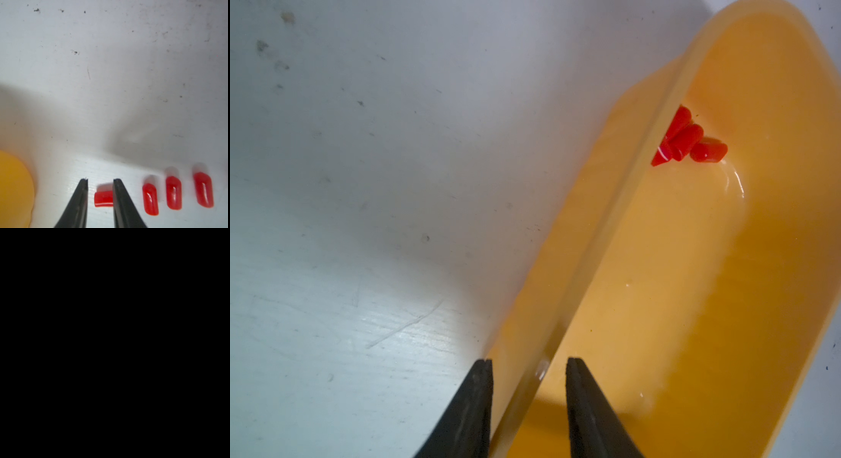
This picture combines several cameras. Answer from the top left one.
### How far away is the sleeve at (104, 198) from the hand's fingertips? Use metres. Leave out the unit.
0.036

